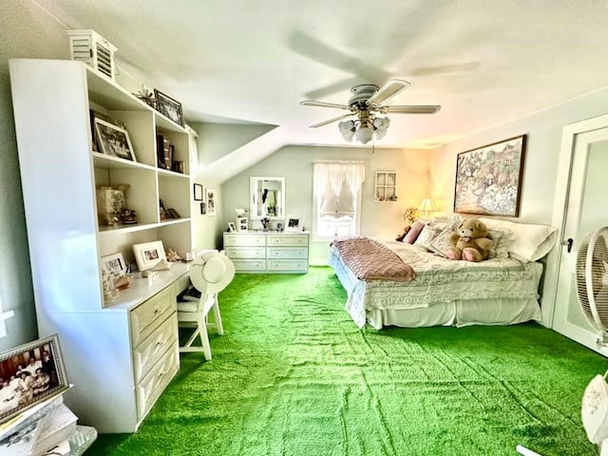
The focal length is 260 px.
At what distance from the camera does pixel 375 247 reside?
3.36 meters

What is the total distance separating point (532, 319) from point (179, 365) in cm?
344

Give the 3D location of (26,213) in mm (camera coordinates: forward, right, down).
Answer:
(1208, -1300, -69)

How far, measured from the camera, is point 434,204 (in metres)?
4.59

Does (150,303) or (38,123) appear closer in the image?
(38,123)

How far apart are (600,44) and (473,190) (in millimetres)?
2317

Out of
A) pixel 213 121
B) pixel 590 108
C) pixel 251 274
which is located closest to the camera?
pixel 590 108

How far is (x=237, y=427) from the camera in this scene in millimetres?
1446

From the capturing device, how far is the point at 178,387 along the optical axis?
173 centimetres

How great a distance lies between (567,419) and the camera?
1.51m

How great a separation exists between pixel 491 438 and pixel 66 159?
258 cm

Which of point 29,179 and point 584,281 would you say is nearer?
point 584,281

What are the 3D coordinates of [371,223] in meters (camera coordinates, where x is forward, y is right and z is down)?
(4.91, 1.29, -0.08)

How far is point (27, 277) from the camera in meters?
1.27

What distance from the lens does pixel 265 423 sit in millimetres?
1482

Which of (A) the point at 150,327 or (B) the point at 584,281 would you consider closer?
(B) the point at 584,281

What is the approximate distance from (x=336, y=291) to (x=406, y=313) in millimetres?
1162

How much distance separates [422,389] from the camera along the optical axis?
175 cm

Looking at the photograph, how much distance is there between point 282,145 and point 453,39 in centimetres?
329

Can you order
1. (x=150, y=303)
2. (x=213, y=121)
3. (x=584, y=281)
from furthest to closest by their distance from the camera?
(x=213, y=121) → (x=150, y=303) → (x=584, y=281)

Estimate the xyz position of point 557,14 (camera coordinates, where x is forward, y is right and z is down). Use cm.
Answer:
(127, 124, -105)

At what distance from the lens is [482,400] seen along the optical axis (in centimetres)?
166

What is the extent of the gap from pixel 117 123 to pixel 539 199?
3905 millimetres
